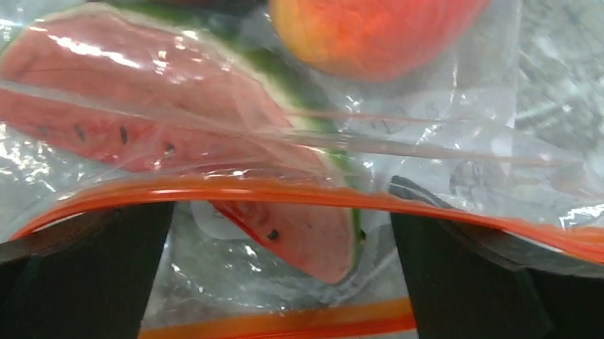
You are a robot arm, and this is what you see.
Tell me whether the watermelon slice at 133,53 is left or right of the bag at 280,65 in the image.

left

Would the gripper fingertips undershoot the watermelon slice at 133,53 given a forward move of 40 mm? Yes or no?

No.

Suppose the gripper extends 50 mm forward. Do the fingertips end up beyond the point level with the bag at 280,65? Yes or no?

Yes.

